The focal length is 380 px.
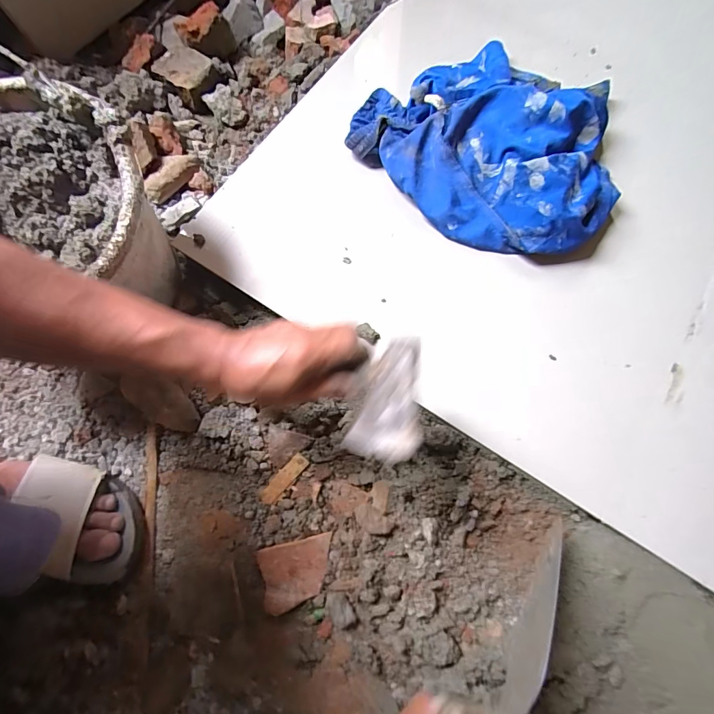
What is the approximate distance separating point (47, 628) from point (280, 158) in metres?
0.63

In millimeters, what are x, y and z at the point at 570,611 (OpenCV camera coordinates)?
(213, 254, 379)

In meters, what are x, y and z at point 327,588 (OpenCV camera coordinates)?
(-0.032, 0.252, 0.414)

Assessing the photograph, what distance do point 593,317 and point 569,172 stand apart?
172mm

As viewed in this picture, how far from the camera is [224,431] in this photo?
1.513 feet

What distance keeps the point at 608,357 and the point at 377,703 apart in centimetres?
44.7

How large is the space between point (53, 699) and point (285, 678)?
243mm

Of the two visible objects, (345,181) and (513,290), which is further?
(345,181)

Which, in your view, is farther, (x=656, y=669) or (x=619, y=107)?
(x=619, y=107)

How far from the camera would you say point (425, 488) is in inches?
15.98

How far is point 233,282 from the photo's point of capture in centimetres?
49.3

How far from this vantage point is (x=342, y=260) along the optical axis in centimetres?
48.9

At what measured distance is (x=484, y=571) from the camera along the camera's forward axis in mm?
410

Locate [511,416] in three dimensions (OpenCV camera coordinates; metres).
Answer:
(0.173, 0.067, 0.426)

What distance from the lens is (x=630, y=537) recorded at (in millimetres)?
389

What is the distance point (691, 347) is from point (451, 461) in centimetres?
31.1

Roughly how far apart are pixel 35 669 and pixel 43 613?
5.4 cm

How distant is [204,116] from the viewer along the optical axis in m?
0.62

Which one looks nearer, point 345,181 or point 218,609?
point 218,609

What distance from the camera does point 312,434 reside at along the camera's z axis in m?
0.46

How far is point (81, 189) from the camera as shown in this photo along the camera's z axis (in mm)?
396
